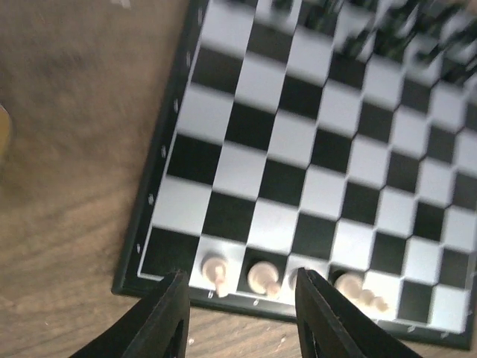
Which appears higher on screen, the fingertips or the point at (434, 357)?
The fingertips.

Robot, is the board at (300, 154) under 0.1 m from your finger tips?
No.

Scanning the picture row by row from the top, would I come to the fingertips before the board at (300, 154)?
No.

